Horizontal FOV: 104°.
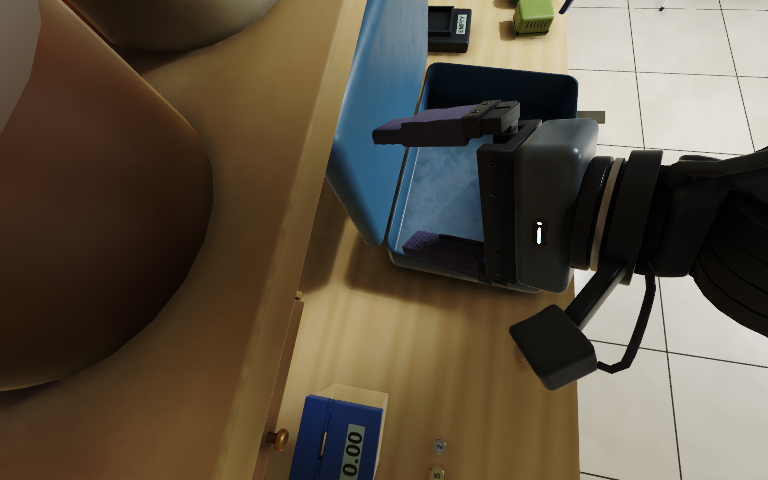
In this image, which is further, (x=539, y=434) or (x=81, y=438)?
(x=539, y=434)

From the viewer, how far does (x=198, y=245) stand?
0.293 feet

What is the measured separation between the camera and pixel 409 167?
65.5cm

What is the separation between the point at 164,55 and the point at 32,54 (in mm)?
82

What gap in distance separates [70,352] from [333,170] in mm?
246

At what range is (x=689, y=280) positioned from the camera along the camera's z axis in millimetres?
1332

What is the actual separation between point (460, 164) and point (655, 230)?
60.7cm

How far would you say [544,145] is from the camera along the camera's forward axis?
0.480 feet

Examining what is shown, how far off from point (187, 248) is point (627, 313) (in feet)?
5.563

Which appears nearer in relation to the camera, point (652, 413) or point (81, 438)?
point (81, 438)

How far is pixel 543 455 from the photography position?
20.77 inches

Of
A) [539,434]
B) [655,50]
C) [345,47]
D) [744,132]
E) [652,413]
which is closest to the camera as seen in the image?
[345,47]

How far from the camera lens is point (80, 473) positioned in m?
0.074

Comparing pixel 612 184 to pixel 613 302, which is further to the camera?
pixel 613 302

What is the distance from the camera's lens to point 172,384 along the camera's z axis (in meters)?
0.079

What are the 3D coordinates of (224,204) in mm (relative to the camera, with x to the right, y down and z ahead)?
(-50, -11, 94)

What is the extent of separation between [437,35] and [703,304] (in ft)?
5.156

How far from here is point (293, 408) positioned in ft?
1.927

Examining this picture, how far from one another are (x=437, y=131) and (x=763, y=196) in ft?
0.455

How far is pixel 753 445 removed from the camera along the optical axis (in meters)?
1.135

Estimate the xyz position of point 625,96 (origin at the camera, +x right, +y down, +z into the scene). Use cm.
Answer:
(132.7, -78.9, 164.6)

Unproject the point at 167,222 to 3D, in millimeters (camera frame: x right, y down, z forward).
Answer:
(-56, -5, 77)

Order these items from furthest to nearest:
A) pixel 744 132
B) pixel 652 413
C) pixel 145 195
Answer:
pixel 744 132 > pixel 652 413 > pixel 145 195
